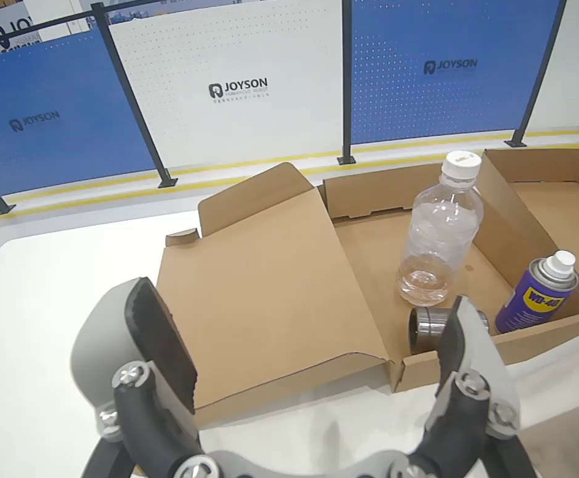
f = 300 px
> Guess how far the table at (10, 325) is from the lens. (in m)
0.41
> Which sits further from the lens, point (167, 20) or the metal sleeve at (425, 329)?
point (167, 20)
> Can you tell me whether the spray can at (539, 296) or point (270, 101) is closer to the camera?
spray can at (539, 296)
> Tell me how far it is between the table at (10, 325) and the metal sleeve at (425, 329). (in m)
0.57
